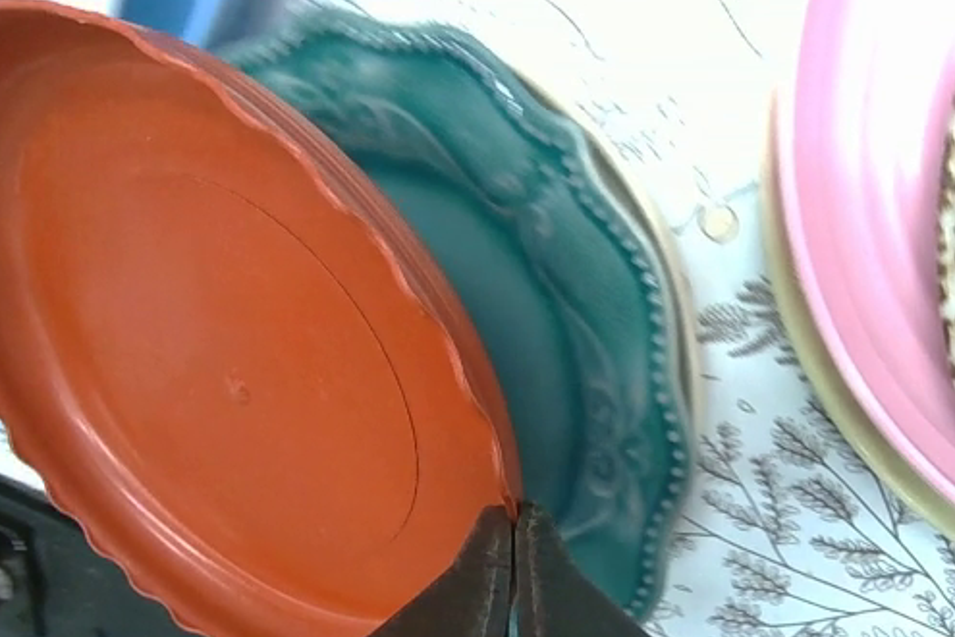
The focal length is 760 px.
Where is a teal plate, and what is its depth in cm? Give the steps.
Pixel: (491, 176)
Endpoints: (346, 11), (680, 496)
Size in the image = sqrt((680 - 346)**2 + (496 - 11)**2) = 589 px
True size ~ 14.5 cm
Distance from the camera = focal length * true size / size in the image = 760 * 14.5 / 589 = 18.7 cm
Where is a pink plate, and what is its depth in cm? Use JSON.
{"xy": [863, 114], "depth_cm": 15.1}
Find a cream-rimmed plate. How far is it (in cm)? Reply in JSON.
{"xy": [790, 317], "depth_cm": 17.6}
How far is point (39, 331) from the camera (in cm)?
20.4
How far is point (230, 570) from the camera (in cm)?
22.2
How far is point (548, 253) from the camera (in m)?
0.185
